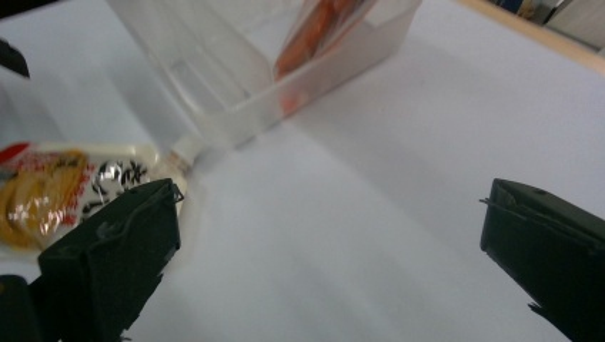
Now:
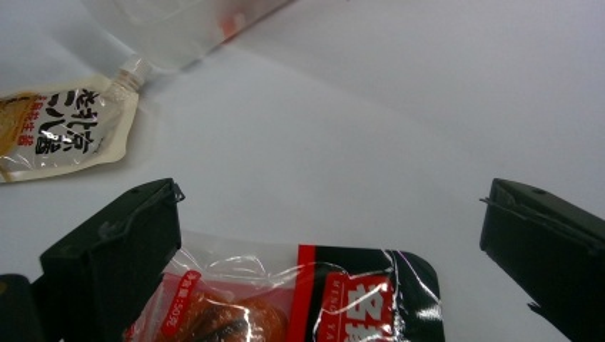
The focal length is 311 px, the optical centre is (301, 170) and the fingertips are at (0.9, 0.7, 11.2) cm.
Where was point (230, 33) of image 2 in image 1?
[290, 110]
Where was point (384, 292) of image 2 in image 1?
out of view
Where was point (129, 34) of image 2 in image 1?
[191, 116]
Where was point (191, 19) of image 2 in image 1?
[254, 106]
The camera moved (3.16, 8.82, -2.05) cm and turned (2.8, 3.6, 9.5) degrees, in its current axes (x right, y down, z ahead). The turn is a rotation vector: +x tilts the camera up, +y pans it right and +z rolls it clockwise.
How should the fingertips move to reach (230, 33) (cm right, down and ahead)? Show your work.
Same point in image 1: (290, 110)
Lens distortion: small
Without the rotation = (290, 110) rotated by (-2.8, -3.6, -9.5) degrees = (262, 130)
Disparity in y = 130 − 33 = 97 px
Pixels from centre = 130 − 170 = -40 px
Depth = (focal length × move down − pixels from centre × move ahead) / disparity = (311 × 8.82 − (-40) × (-2.05)) / 97 = (2743.02 − 82) / 97 = 2661.02 / 97 = 27.4 cm
Right of the camera = (x − centre x) × depth / focal length = (230 − 301) × 27.4 / 311 = -6.3 cm
Down from the camera = (y − centre y) × depth / focal length = (33 − 170) × 27.4 / 311 = -12.1 cm
Offset = (right, down, depth) − fingertips = (-6.3, -12.1, 27.4) − (0.9, 0.7, 11.2) = (-7.2, -12.8, 16.2) cm
Between the fingers? no
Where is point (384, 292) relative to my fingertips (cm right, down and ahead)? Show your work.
Same point in image 1: out of view, so can't triangulate
Depth ≈ 14.3 cm
Right of the camera = (x − centre x) × depth / focal length = (384 − 301) × 14.3 / 311 = 3.8 cm
Down from the camera = (y − centre y) × depth / focal length = (292 − 170) × 14.3 / 311 = 5.6 cm
Offset = (right, down, depth) − fingertips = (3.8, 5.6, 14.3) − (0.9, 0.7, 11.2) = (2.9, 4.9, 3.1) cm
Between the fingers? no
